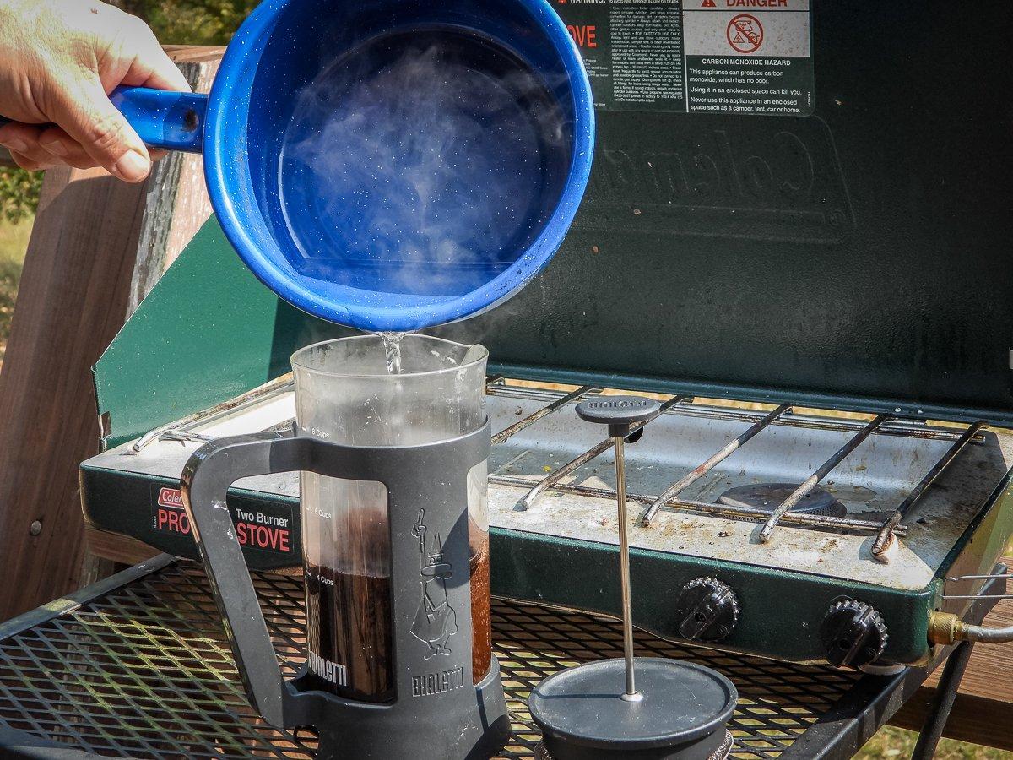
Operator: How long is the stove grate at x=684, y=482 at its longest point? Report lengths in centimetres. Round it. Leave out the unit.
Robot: 54
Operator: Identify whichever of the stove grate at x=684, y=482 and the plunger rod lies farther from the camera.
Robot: stove grate
